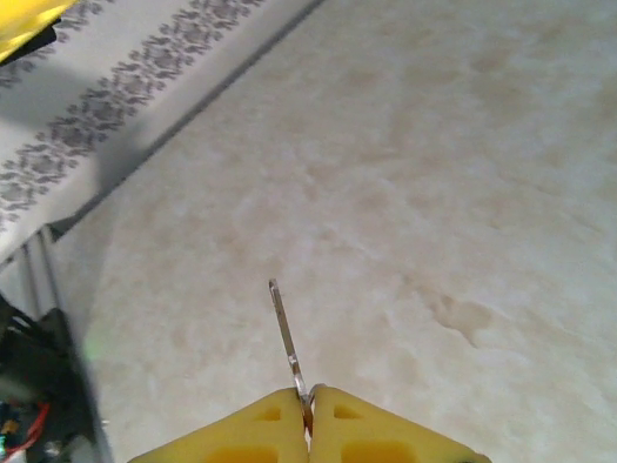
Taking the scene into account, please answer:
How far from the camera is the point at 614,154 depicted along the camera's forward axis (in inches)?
13.26

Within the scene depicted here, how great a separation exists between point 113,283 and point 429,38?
46.0cm

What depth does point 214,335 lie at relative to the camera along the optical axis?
0.412m

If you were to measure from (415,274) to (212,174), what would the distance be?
315 millimetres

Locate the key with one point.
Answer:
[287, 335]

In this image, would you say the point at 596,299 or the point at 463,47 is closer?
the point at 596,299

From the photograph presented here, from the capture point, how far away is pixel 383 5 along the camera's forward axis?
0.625 meters

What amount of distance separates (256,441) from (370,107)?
0.470m

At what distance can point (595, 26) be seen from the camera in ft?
1.382

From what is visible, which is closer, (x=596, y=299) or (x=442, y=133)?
(x=596, y=299)

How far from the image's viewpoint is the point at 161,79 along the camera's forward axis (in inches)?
28.05

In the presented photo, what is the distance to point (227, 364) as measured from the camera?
1.266 ft

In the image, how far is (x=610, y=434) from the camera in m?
0.242

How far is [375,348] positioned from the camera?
0.334 meters

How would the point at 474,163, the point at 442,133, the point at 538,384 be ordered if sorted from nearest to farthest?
the point at 538,384
the point at 474,163
the point at 442,133

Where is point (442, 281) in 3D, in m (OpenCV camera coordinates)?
(0.098, 0.037, 0.340)

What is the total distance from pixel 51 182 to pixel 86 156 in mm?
65

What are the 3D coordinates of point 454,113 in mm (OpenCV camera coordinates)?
(137, -111, 439)
